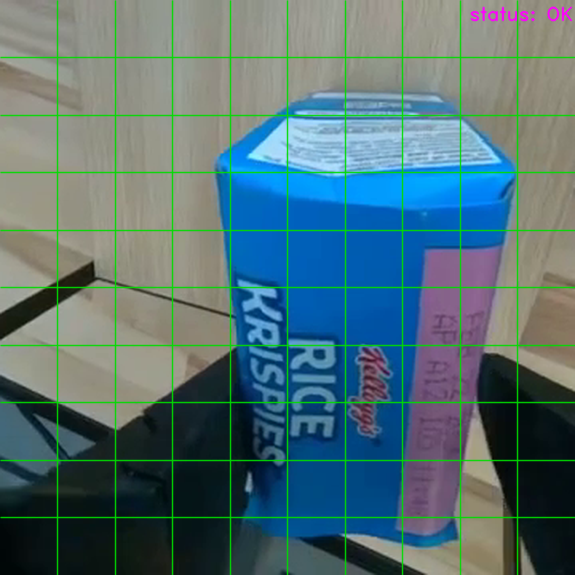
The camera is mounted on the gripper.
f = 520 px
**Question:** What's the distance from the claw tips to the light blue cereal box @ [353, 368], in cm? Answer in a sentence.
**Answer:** The distance separating the light blue cereal box @ [353, 368] from the fingertips is 2.8 cm.

